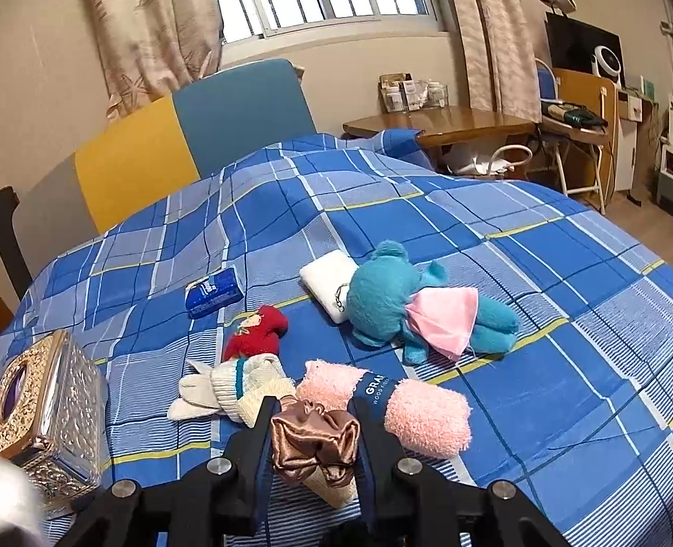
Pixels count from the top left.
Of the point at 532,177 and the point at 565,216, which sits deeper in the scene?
point at 532,177
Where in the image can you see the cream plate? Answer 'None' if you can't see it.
None
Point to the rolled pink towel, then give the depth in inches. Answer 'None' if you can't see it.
429,414, 7 inches
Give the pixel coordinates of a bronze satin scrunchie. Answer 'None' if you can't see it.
314,442
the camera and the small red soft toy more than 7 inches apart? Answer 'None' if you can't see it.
Yep.
